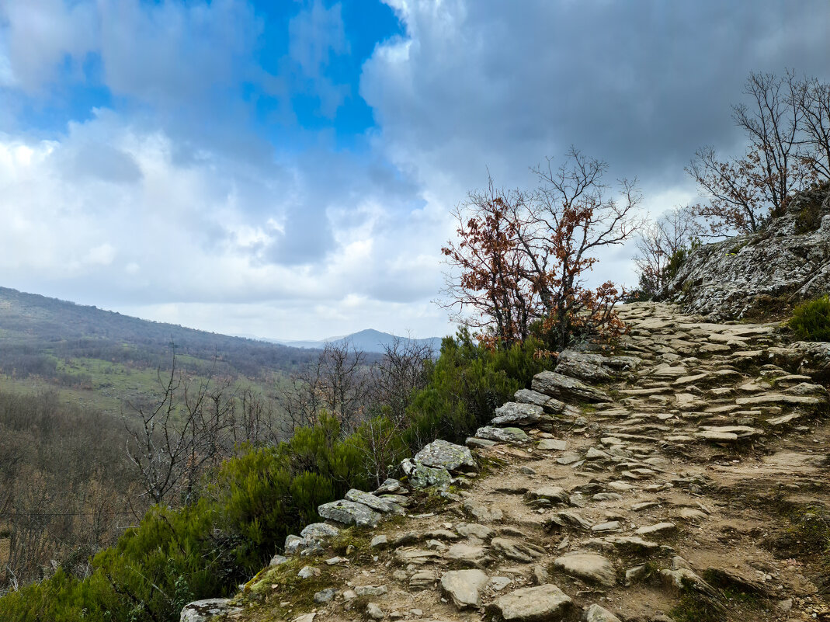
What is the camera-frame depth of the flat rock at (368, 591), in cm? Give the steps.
Opposite edges: (354, 590), (387, 590)
Physical size parallel to the image plane ≈ 20.8 cm
Size in pixels = 387 - 354 = 33 px
Focal length ≈ 400 px
Distance = focal length × physical size / size in pixels = 400 × 20.8 / 33 = 252.1 cm
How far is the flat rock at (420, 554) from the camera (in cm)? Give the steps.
Opposite edges: (394, 555), (440, 556)
Physical size parallel to the image plane ≈ 32.2 cm
Size in pixels = √((440 - 394)² + (556 - 555)²) = 46 px
Distance = focal length × physical size / size in pixels = 400 × 32.2 / 46 = 280.0 cm
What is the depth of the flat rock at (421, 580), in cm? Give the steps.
Opposite edges: (409, 586), (434, 572)
Physical size parallel to the image plane ≈ 18.3 cm
Size in pixels = √((434 - 409)² + (586 - 572)²) = 29 px
Distance = focal length × physical size / size in pixels = 400 × 18.3 / 29 = 252.4 cm
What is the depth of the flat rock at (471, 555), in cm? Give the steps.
Opposite edges: (447, 550), (493, 560)
Physical size parallel to the image plane ≈ 32.2 cm
Size in pixels = √((493 - 447)² + (560 - 550)²) = 47 px
Distance = focal length × physical size / size in pixels = 400 × 32.2 / 47 = 274.0 cm
